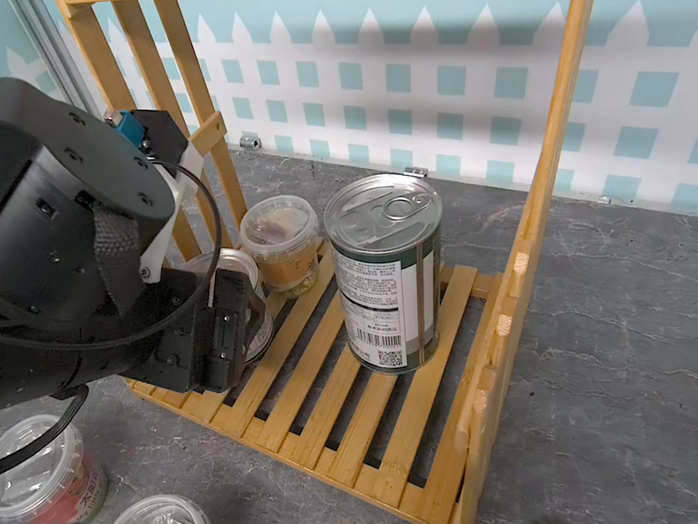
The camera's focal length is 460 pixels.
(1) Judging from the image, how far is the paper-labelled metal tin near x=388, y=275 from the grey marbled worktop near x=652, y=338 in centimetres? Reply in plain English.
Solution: Close to 23.4 centimetres.
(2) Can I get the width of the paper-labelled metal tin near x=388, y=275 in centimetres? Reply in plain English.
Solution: I'd say 6.9 centimetres.
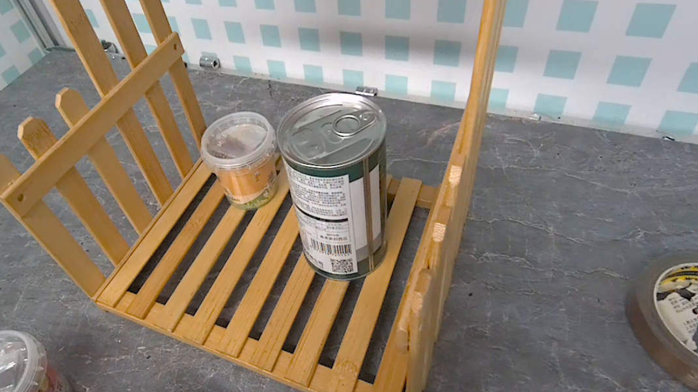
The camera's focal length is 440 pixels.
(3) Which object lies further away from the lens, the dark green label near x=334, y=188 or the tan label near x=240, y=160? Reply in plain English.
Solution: That's the tan label.
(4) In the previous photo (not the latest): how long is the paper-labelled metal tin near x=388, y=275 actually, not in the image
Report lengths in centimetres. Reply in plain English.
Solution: My estimate is 14.1 centimetres.
